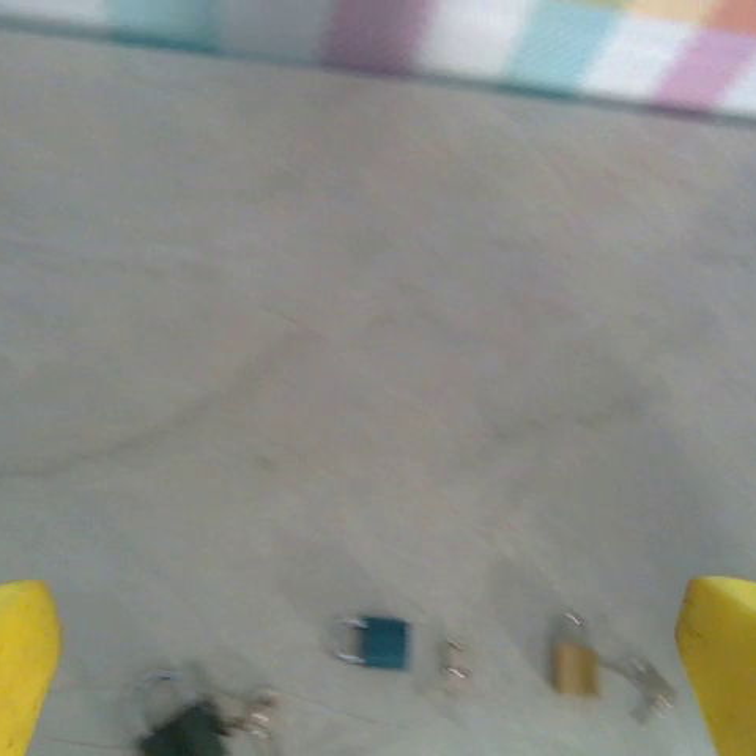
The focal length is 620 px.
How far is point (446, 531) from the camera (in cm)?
36.2
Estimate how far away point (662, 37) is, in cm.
57.4
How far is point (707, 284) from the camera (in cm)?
52.5
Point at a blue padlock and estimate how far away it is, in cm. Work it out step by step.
Location: (380, 644)
Opposite edges: (332, 638), (408, 644)
Size in pixels = √((408 - 332)² + (644 - 638)²) = 76 px
True size ≈ 3.9 cm
Depth = focal length · true size / size in pixels = 620 · 3.9 / 76 = 31.8 cm
